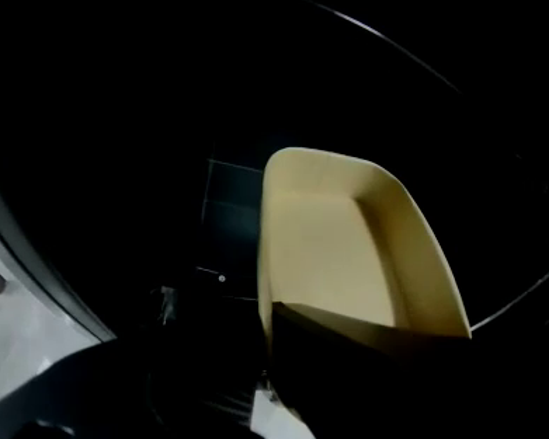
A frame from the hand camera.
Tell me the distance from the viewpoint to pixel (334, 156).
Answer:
~15.5 cm
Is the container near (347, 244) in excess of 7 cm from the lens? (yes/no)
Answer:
yes
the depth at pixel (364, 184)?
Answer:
~16.8 cm
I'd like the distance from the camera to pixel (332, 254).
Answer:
~15.2 cm
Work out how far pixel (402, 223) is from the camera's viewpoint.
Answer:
~15.1 cm
